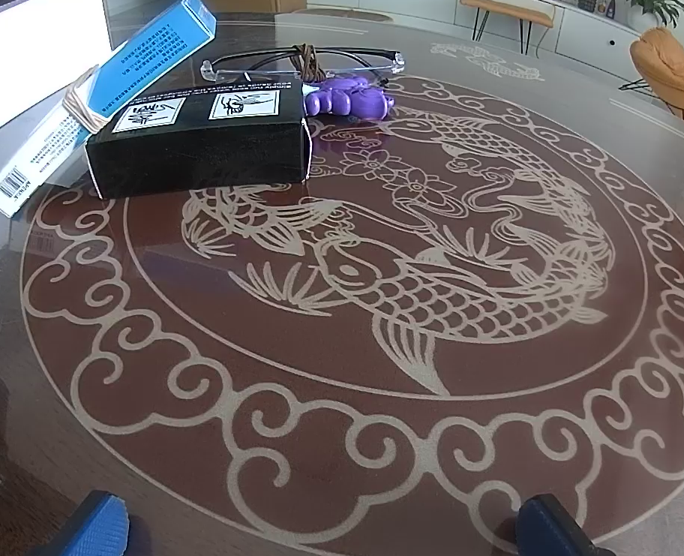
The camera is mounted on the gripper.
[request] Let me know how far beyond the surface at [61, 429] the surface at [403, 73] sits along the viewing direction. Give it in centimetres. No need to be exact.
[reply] 29
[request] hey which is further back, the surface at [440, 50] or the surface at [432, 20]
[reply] surface at [432, 20]
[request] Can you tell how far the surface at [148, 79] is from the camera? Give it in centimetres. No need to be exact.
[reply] 22
